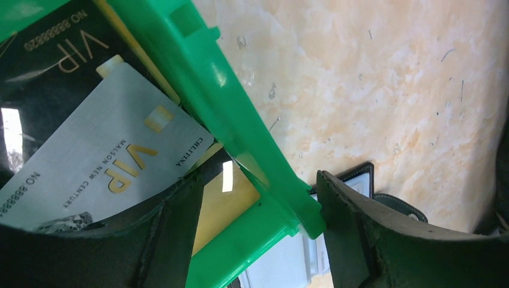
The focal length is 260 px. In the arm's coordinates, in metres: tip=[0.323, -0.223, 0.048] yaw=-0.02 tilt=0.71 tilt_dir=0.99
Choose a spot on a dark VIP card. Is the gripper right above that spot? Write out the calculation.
Dark VIP card: at (54, 54)
Where the gripper would land: (258, 177)
Offset right in the image ≈ -0.086 m
Offset up in the image ≈ 0.066 m
Image right, in the arm's axes = (cos(yaw), sin(yaw)) = (cos(-0.02), sin(-0.02)) = (1.000, -0.020)
Image up, in the arm's axes = (-sin(yaw), cos(yaw)) = (0.020, 1.000)
Move = offset right · image right + offset up · image up = -0.086 · (1.000, -0.020) + 0.066 · (0.020, 1.000) = (-0.085, 0.068) m
New position = tip + move = (0.323, -0.223) + (-0.085, 0.068) = (0.238, -0.155) m
Distance to move = √((-0.085)² + 0.068²) = 0.109 m
Lined up (within 0.02 m)? 0.109 ≥ 0.02, so no
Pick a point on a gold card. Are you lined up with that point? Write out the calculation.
Gold card: at (225, 204)
Where the gripper would land: (258, 177)
Offset right in the image ≈ -0.015 m
Offset up in the image ≈ -0.024 m
Image right, in the arm's axes = (cos(yaw), sin(yaw)) = (cos(-0.02), sin(-0.02)) = (1.000, -0.020)
Image up, in the arm's axes = (-sin(yaw), cos(yaw)) = (0.020, 1.000)
Move = offset right · image right + offset up · image up = -0.015 · (1.000, -0.020) + (-0.024) · (0.020, 1.000) = (-0.015, -0.024) m
New position = tip + move = (0.323, -0.223) + (-0.015, -0.024) = (0.308, -0.247) m
Distance to move = √((-0.015)² + (-0.024)²) = 0.028 m
Lined up (within 0.02 m)? 0.028 ≥ 0.02, so no
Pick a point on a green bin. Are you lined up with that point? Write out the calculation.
Green bin: at (240, 138)
Where the gripper would land: (258, 177)
Offset right in the image ≈ -0.028 m
Offset up in the image ≈ 0.038 m
Image right, in the arm's axes = (cos(yaw), sin(yaw)) = (cos(-0.02), sin(-0.02)) = (1.000, -0.020)
Image up, in the arm's axes = (-sin(yaw), cos(yaw)) = (0.020, 1.000)
Move = offset right · image right + offset up · image up = -0.028 · (1.000, -0.020) + 0.038 · (0.020, 1.000) = (-0.027, 0.039) m
New position = tip + move = (0.323, -0.223) + (-0.027, 0.039) = (0.296, -0.184) m
Distance to move = √((-0.027)² + 0.039²) = 0.047 m
Lined up (within 0.02 m)? 0.047 ≥ 0.02, so no
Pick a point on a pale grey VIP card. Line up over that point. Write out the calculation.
Pale grey VIP card: at (108, 162)
Where the gripper would land: (258, 177)
Offset right in the image ≈ -0.073 m
Offset up in the image ≈ 0.021 m
Image right, in the arm's axes = (cos(yaw), sin(yaw)) = (cos(-0.02), sin(-0.02)) = (1.000, -0.020)
Image up, in the arm's axes = (-sin(yaw), cos(yaw)) = (0.020, 1.000)
Move = offset right · image right + offset up · image up = -0.073 · (1.000, -0.020) + 0.021 · (0.020, 1.000) = (-0.073, 0.022) m
New position = tip + move = (0.323, -0.223) + (-0.073, 0.022) = (0.250, -0.201) m
Distance to move = √((-0.073)² + 0.022²) = 0.076 m
Already lined up (within 0.02 m)? 0.076 ≥ 0.02, so no
